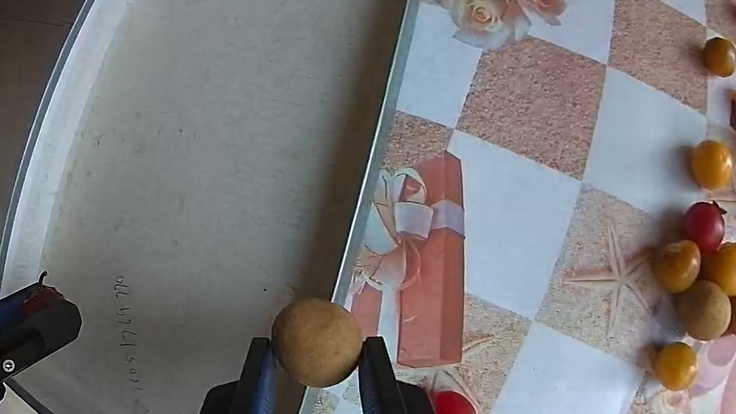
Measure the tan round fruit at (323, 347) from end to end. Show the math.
Real size ≈ 2.5 cm
Edge pixels: (284, 308), (349, 373)
Apparent size = √((349 − 284)² + (373 − 308)²) = 92 px
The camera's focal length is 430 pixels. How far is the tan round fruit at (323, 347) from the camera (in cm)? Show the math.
Depth = focal length × real size ÷ apparent size = 430 × 2.5 ÷ 92 = 11.7 cm
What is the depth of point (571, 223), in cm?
16.3
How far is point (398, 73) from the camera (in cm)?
18.1
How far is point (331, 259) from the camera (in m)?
0.190
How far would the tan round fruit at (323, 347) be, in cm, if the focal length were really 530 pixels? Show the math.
Depth = focal length × real size ÷ apparent size = 530 × 2.5 ÷ 92 = 14.4 cm
